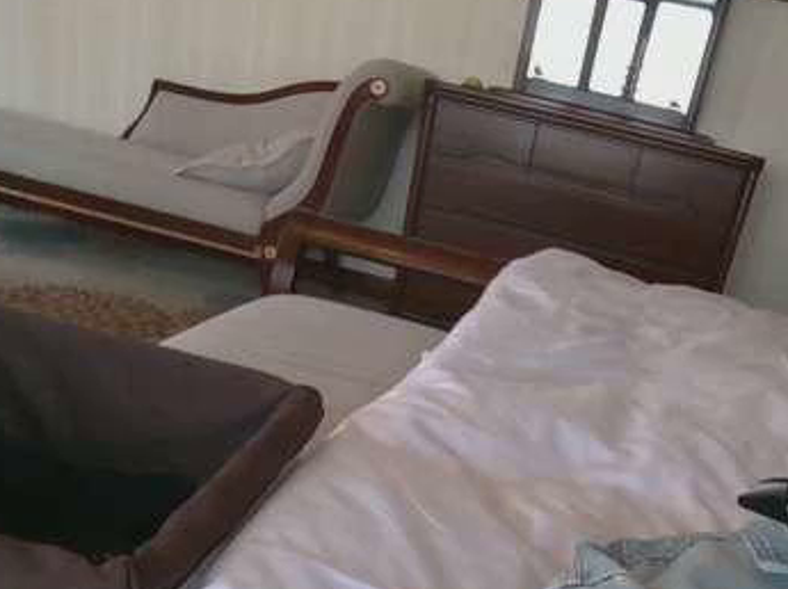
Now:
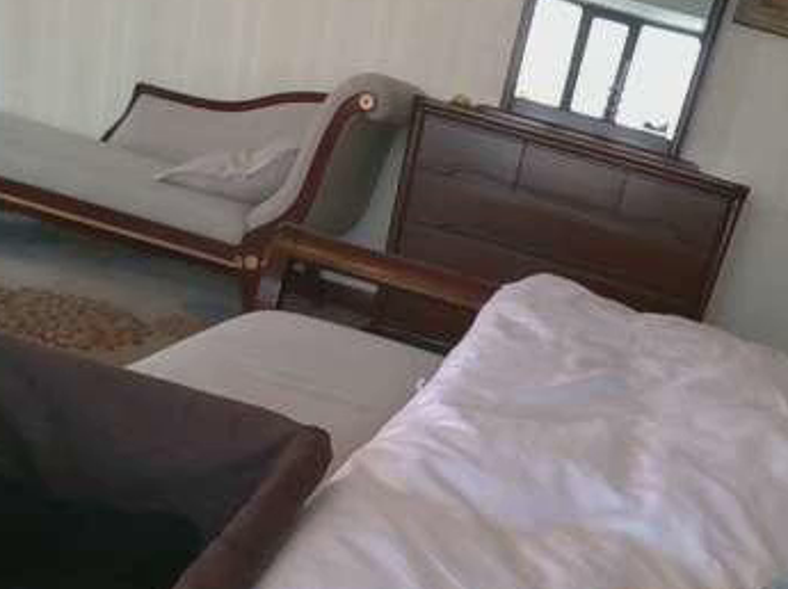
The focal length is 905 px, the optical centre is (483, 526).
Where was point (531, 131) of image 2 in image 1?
[544, 111]
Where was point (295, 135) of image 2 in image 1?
[310, 124]
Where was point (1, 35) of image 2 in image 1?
[22, 38]
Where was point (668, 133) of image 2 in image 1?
[683, 108]
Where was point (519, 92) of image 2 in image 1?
[533, 73]
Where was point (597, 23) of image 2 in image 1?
[614, 2]
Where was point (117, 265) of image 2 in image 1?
[141, 261]
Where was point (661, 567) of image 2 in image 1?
[648, 514]
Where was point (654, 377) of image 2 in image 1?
[656, 343]
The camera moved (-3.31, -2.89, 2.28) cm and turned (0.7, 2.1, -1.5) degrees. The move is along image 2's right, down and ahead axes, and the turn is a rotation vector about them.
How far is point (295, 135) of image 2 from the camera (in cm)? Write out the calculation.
Match in image 1: (310, 124)
Lens distortion: small
Without the rotation = (310, 124) rotated by (-0.7, -2.1, 1.5) degrees = (287, 129)
Parallax in x = 287 − 295 = -8 px, too small to triangulate
Depth by eye ≈ 293.3 cm
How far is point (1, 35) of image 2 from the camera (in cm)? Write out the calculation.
Match in image 1: (22, 38)
Lens distortion: small
Without the rotation = (22, 38) rotated by (-0.7, -2.1, 1.5) degrees = (-4, 30)
Parallax in x = -4 − 1 = -5 px, too small to triangulate
Depth by eye ≈ 324.1 cm
